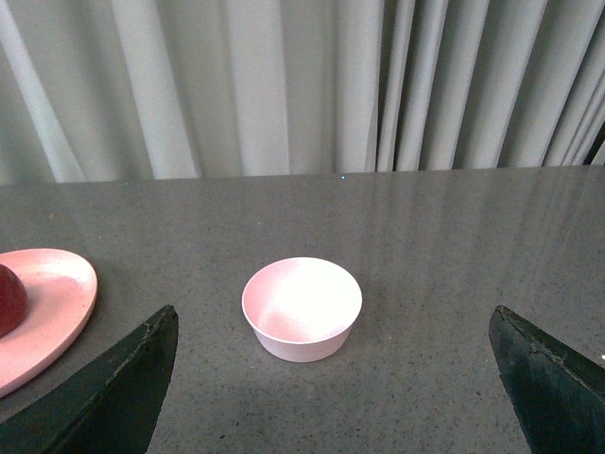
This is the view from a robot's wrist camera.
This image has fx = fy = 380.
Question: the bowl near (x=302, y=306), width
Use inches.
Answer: Roughly 4.7 inches

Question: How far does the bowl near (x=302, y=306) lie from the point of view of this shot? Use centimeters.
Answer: Roughly 43.8 centimeters

